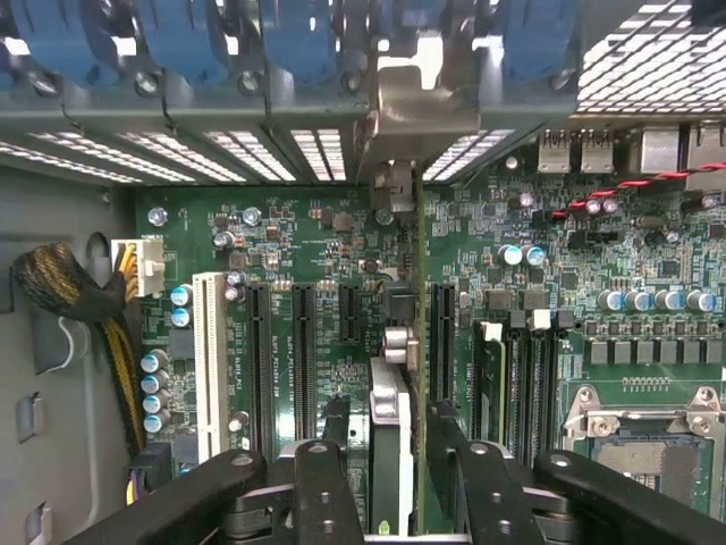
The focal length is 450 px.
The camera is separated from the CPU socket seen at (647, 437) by 21 centimetres.
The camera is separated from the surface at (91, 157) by 13 centimetres.
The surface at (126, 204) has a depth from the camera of 20 centimetres.
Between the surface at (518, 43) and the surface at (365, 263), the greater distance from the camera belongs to the surface at (365, 263).
